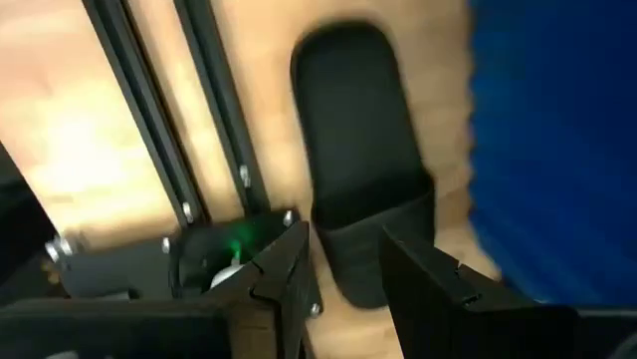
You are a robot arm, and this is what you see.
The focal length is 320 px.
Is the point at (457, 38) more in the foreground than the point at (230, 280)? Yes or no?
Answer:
No
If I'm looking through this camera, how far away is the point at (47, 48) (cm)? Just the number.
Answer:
22.0
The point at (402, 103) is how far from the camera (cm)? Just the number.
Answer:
23.9
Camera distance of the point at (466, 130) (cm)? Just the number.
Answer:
27.2
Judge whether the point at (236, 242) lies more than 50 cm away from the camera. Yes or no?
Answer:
No
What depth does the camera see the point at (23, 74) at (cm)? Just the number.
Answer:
22.6
